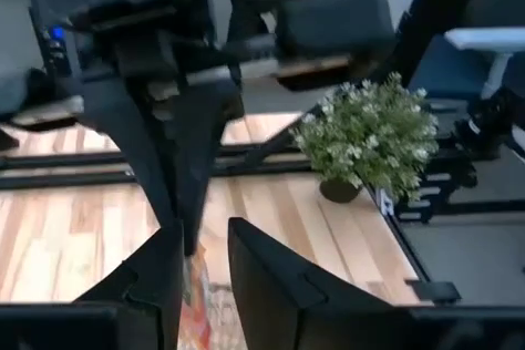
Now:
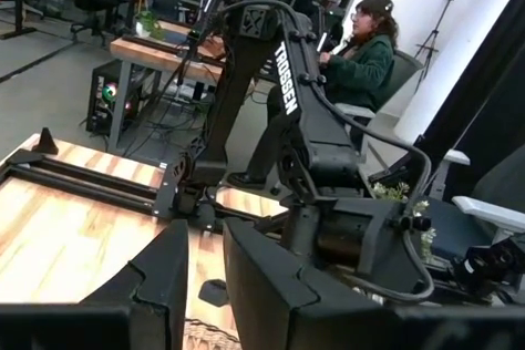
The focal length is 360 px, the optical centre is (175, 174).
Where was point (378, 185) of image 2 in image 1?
[367, 84]
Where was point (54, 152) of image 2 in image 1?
[16, 145]
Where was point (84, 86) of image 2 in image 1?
[27, 29]
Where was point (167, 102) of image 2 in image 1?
hidden
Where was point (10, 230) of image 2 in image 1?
[1, 256]
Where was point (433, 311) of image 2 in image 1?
on the gripper
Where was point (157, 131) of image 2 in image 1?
hidden
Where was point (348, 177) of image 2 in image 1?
moved
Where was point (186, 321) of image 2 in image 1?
[204, 290]
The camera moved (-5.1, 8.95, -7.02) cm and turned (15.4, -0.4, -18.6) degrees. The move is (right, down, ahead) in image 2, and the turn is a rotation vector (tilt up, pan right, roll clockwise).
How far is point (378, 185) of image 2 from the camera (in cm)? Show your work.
Same point in image 1: (367, 84)
Lens distortion: small
With the camera's turn undone = (367, 84) rotated by (-15.4, 0.4, 18.6) degrees = (372, 246)
Shift in y = 246 − 185 = 61 px
Pixels from centre = 246 − 174 = 72 px
Depth = (focal length × move down − pixels from centre × move ahead) / shift = (360 × 8.95 − 72 × (-7.02)) / 61 = (3222 − (-505.44)) / 61 = 3727.44 / 61 = 61.1 cm
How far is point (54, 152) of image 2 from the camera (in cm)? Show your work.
Same point in image 1: (16, 145)
Lens distortion: small
With the camera's turn undone = (16, 145) rotated by (-15.4, 0.4, 18.6) degrees = (22, 192)
Shift in y = 192 − 152 = 40 px
Pixels from centre = 192 − 174 = 18 px
Depth = (focal length × move down − pixels from centre × move ahead) / shift = (360 × 8.95 − 18 × (-7.02)) / 40 = (3222 − (-126.36)) / 40 = 3348.36 / 40 = 83.7 cm
